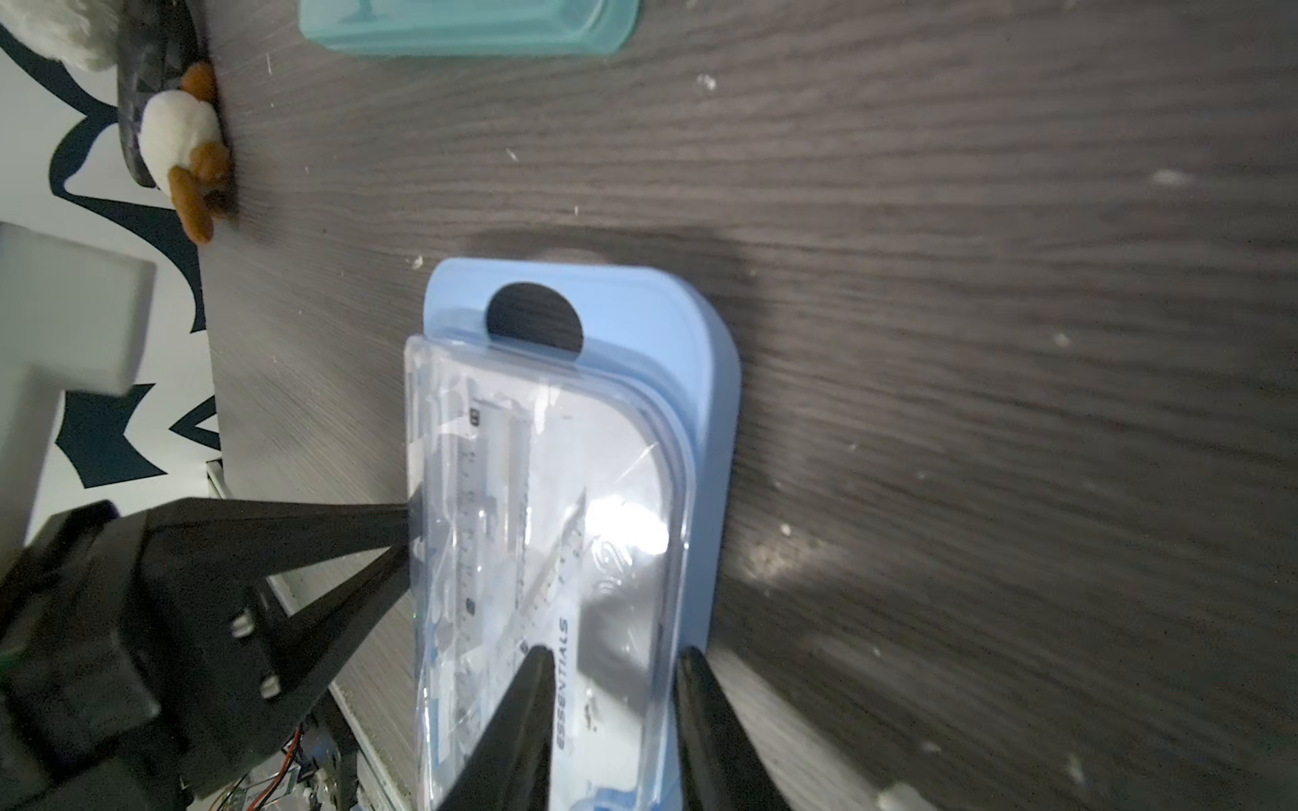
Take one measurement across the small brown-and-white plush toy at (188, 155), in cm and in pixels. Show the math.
Real size ≈ 5.5 cm
Edges: (145, 164), (227, 148)
Apparent size = √((227 − 145)² + (164 − 148)²) = 84 px
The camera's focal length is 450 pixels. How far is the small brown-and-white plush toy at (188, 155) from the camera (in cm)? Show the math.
Distance = focal length × real size / apparent size = 450 × 5.5 / 84 = 29.5 cm
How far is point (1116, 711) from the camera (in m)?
0.064
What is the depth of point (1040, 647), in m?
0.069
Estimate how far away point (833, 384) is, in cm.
8.2
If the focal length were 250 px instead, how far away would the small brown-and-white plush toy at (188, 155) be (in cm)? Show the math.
Distance = focal length × real size / apparent size = 250 × 5.5 / 84 = 16.4 cm
